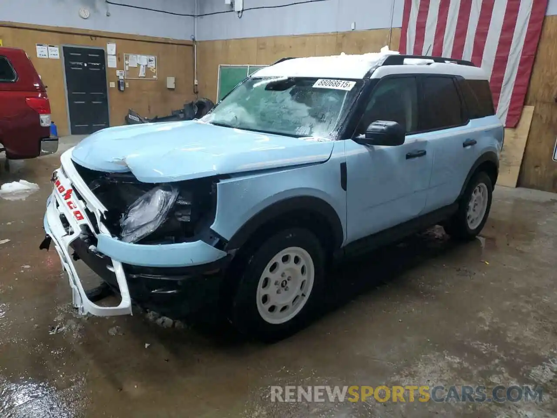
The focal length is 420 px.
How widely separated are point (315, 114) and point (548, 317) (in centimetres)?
221

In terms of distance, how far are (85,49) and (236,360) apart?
10.3m

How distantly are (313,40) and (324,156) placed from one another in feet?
25.1

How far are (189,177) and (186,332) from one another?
1.15 m

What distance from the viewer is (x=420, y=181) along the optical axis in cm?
323

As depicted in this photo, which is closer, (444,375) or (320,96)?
(444,375)

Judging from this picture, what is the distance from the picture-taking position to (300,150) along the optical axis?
240 centimetres

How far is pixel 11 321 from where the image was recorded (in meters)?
2.70

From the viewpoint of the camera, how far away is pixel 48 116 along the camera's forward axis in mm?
6082

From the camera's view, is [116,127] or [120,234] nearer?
[120,234]

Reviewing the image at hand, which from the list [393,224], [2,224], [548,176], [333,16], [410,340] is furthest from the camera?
[333,16]

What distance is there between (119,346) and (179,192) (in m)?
1.10

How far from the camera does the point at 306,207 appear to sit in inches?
94.3

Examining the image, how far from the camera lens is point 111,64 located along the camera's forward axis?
10812 millimetres

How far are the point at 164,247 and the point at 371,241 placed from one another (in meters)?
1.56

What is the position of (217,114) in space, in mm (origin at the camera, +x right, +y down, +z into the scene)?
(-491, -759, 3367)

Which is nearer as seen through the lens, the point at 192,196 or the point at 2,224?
the point at 192,196

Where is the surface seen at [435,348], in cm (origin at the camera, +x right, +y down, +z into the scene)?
(97, 86, 260)

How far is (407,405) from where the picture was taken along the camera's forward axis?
2.14 metres

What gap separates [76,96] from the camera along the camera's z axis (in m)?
10.5

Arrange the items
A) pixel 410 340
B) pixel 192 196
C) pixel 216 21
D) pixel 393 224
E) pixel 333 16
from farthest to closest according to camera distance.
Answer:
1. pixel 216 21
2. pixel 333 16
3. pixel 393 224
4. pixel 410 340
5. pixel 192 196

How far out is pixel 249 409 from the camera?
2.07 m

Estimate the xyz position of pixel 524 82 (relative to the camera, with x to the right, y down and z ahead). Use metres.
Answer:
(3.87, -2.00, 6.61)
